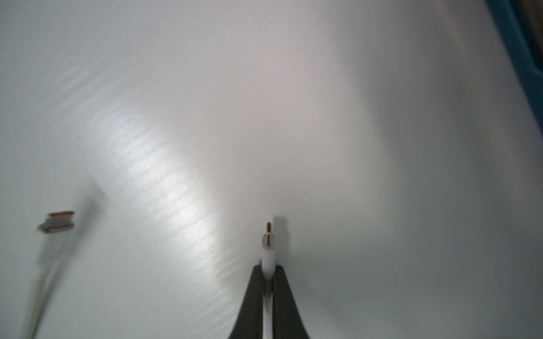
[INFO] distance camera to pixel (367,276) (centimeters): 9.7
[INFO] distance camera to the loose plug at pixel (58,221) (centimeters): 7.7
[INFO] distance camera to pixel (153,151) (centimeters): 8.4
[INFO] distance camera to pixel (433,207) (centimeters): 9.1
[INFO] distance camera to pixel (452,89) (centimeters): 8.2
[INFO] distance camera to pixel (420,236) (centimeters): 9.4
